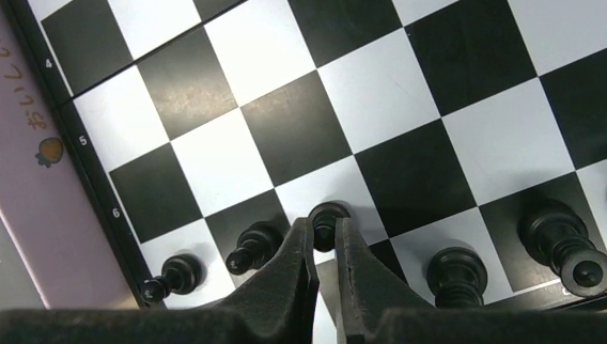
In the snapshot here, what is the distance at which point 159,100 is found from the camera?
177mm

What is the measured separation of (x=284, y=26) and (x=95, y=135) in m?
0.088

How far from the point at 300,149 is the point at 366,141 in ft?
0.076

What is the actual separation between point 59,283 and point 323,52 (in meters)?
0.124

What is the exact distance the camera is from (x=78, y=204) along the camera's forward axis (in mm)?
190

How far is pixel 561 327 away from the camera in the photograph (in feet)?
0.105

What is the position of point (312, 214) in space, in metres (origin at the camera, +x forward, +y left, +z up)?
(0.164, -0.003, -0.015)

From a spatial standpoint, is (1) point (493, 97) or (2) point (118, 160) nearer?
(1) point (493, 97)

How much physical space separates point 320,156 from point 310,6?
50 mm

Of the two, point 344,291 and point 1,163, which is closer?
point 344,291

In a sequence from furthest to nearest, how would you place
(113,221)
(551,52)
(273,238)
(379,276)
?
1. (113,221)
2. (273,238)
3. (551,52)
4. (379,276)

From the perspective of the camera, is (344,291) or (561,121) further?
(561,121)

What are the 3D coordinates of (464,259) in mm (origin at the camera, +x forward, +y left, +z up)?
(147, -52, -28)

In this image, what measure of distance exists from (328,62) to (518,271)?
0.094 meters

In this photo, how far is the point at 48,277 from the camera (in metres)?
0.168

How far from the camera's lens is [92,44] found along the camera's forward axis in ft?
0.599

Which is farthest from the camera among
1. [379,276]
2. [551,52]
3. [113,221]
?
[113,221]

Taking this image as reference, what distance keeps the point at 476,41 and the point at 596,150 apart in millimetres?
50

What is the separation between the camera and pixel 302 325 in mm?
80

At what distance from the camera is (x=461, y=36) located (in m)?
0.143

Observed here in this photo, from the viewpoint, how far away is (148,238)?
187 mm

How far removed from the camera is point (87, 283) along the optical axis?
7.05 inches

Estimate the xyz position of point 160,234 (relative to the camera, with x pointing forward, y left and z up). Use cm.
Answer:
(18.5, 5.6, -2.5)
